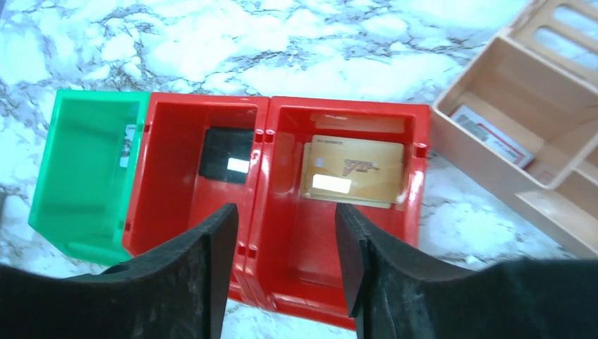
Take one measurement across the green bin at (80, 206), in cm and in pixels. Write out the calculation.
Physical span ≈ 17.8 cm
Edge pixels: (77, 257), (98, 91)
Span in pixels = √((98 - 77)² + (257 - 91)²) = 167 px
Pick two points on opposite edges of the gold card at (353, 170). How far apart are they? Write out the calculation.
Physical span ≈ 5.5 cm
Edge pixels: (351, 197), (357, 139)
Span in pixels = √((357 - 351)² + (197 - 139)²) = 58 px
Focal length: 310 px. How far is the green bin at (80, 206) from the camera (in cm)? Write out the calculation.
Distance = focal length × physical span / span in pixels = 310 × 17.8 / 167 = 33.0 cm
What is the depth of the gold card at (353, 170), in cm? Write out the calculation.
Distance = focal length × physical span / span in pixels = 310 × 5.5 / 58 = 29.4 cm
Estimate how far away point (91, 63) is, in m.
0.418
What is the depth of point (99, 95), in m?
0.298
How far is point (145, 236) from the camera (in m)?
0.278
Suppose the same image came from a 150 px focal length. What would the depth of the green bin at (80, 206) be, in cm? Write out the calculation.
Distance = focal length × physical span / span in pixels = 150 × 17.8 / 167 = 16.0 cm
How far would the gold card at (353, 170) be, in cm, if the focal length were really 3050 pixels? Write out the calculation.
Distance = focal length × physical span / span in pixels = 3050 × 5.5 / 58 = 289.2 cm
